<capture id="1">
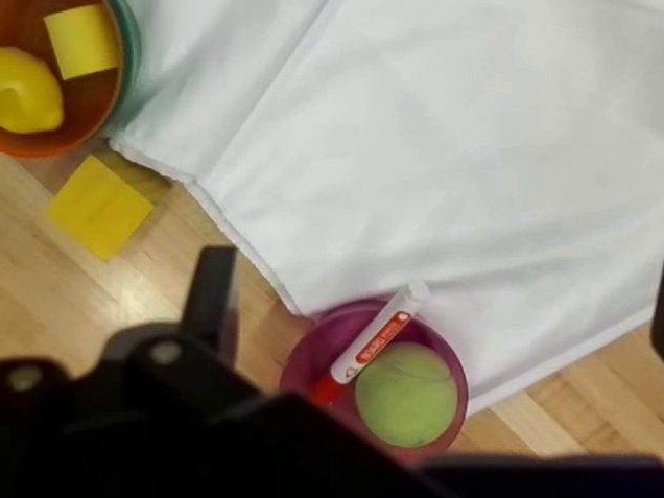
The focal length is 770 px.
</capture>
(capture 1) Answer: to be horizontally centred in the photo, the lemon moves right.
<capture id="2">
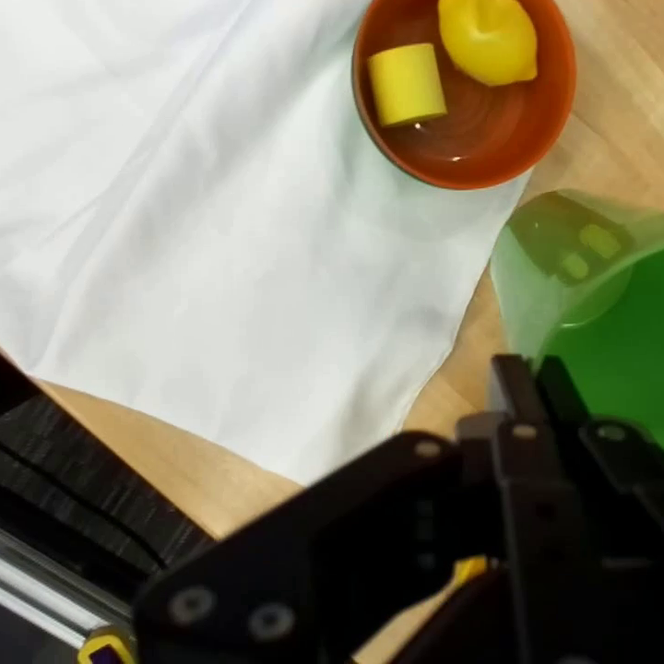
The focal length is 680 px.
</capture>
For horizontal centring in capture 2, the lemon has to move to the left.
